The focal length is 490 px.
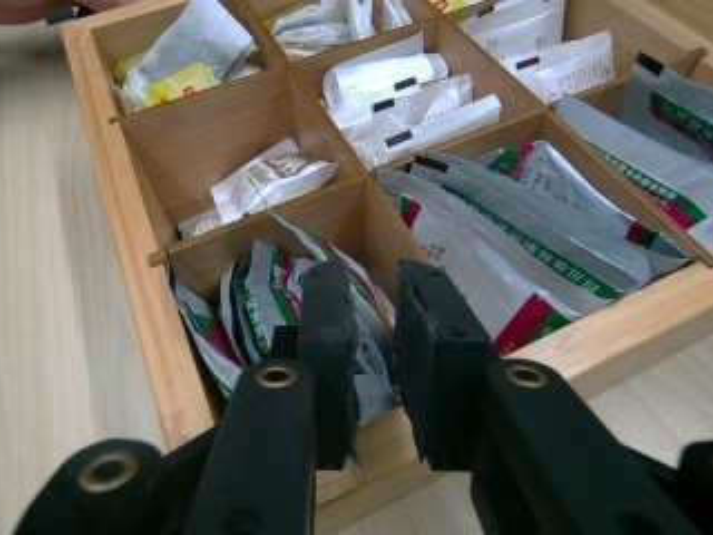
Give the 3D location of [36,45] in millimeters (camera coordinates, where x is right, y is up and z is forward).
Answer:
(-227, 158, 329)

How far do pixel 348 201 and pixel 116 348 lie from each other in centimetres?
12.5

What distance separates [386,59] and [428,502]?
0.176 m

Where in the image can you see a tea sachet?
(364, 324)

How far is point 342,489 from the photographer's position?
10.7 centimetres

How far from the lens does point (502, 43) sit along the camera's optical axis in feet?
0.724

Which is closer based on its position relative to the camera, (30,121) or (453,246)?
(453,246)

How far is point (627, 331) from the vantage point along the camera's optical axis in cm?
12.7

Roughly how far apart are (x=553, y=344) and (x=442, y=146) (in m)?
0.073

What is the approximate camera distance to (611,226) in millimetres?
149

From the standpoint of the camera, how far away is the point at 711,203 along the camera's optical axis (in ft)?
0.487

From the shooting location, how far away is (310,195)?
0.495 ft

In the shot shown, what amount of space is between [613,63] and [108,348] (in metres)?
0.254

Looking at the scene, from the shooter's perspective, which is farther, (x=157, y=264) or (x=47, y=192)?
(x=47, y=192)

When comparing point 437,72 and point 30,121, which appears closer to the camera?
point 437,72

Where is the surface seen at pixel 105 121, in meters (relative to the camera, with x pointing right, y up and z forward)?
(-0.093, 0.054, 0.174)

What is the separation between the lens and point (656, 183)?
6.23 inches

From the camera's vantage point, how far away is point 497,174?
0.150m
